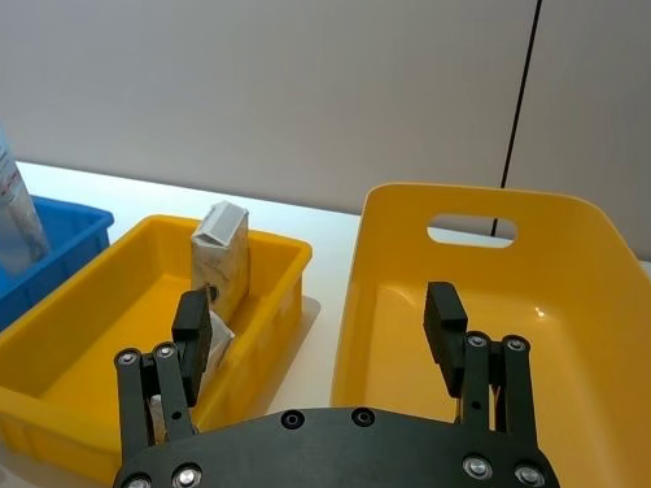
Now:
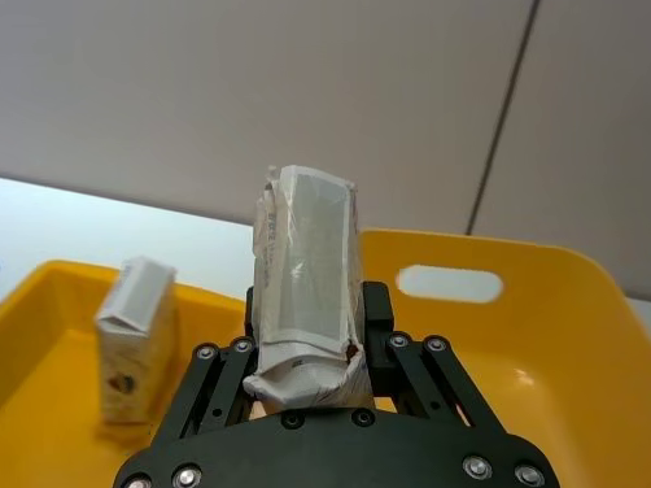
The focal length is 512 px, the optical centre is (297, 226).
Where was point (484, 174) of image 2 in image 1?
[505, 149]
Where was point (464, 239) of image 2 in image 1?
[482, 190]
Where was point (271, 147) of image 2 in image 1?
[325, 136]
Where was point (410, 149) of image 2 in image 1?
[440, 131]
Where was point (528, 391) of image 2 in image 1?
[544, 323]
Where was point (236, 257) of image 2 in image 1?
[296, 228]
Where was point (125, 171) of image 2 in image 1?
[205, 164]
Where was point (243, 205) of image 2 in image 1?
[302, 189]
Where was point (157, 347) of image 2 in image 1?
[235, 267]
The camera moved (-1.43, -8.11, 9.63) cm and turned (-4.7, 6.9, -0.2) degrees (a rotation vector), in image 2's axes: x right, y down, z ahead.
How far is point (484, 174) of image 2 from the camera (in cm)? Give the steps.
Same point in image 1: (505, 149)
Lens distortion: small
Without the rotation = (505, 149) rotated by (4.7, -6.9, 0.2) degrees = (439, 110)
Shift in y = 110 - 174 = -64 px
Pixels from centre = 110 - 226 = -116 px
Depth = (focal length × move down - pixels from centre × move ahead) / shift = (512 × (-8.11) - (-116) × 9.63) / (-64) = (-4152.32 - (-1117.08)) / (-64) = -3035.24 / (-64) = 47.4 cm
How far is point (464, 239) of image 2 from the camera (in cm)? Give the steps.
Same point in image 1: (482, 190)
Lens distortion: small
Without the rotation = (482, 190) rotated by (4.7, -6.9, 0.2) degrees = (416, 150)
Shift in y = 150 - 239 = -89 px
Pixels from centre = 150 - 226 = -76 px
Depth = (focal length × move down - pixels from centre × move ahead) / shift = (512 × (-8.11) - (-76) × 9.63) / (-89) = (-4152.32 - (-731.88)) / (-89) = -3420.44 / (-89) = 38.4 cm
